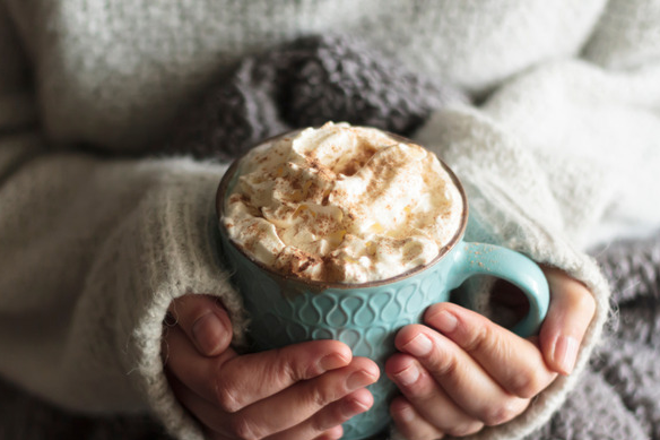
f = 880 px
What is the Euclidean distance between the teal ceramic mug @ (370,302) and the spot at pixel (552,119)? 0.218 m
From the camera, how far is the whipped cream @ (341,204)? 0.315 m
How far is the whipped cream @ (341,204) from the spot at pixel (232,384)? 0.086 m
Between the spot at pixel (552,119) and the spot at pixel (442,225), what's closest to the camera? the spot at pixel (442,225)
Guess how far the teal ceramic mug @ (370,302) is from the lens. 0.307 m
